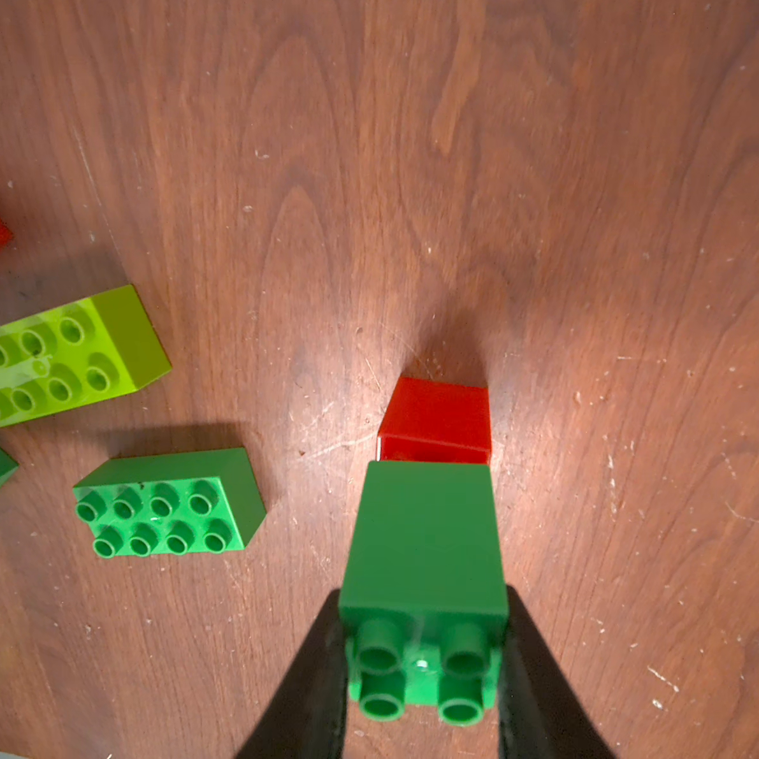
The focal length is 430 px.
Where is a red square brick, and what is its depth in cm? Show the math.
Location: (435, 410)
Edge pixels: (383, 417), (490, 422)
Span in the image = √((490 - 383)² + (422 - 417)²) = 107 px
Actual span ≈ 3.2 cm
Distance = focal length × actual span / span in the image = 430 × 3.2 / 107 = 12.9 cm
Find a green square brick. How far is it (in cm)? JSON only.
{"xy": [426, 538], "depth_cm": 9.3}
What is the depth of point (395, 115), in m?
0.124
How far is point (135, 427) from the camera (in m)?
0.173
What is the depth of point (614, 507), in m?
0.162
